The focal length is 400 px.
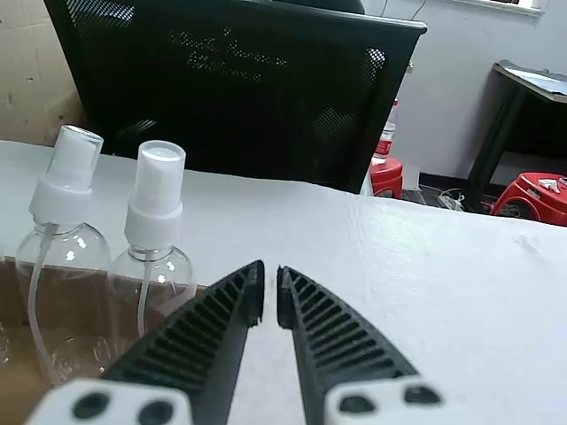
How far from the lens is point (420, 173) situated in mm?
1890

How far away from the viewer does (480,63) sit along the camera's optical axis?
162.4cm

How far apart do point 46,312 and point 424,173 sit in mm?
1855

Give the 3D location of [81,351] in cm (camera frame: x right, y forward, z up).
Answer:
(-12.4, 23.8, -8.3)

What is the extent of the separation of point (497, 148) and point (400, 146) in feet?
1.31

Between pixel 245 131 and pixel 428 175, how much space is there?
4.836 ft

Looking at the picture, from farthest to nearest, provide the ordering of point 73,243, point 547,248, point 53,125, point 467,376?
point 53,125 > point 547,248 > point 467,376 > point 73,243

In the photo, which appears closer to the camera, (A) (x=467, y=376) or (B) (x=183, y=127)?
(A) (x=467, y=376)

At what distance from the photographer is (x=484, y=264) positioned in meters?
0.41

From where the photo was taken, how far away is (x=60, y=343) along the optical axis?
0.23m

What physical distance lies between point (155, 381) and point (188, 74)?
520mm

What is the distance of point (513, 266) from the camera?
42.0 centimetres

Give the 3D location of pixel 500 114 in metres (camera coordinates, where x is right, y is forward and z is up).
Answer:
(0.865, 1.664, 0.406)

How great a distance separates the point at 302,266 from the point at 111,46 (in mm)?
402

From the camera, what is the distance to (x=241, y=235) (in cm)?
38.8

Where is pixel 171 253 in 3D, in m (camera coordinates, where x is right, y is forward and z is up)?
(-0.058, 0.194, -0.020)

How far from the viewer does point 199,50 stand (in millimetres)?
516

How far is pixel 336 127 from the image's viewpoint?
1.889ft

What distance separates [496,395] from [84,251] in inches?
11.09

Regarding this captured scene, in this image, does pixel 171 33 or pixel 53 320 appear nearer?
pixel 53 320

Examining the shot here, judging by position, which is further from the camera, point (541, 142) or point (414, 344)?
point (541, 142)

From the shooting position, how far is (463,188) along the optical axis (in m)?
1.87

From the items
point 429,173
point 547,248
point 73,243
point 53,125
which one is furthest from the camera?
point 429,173
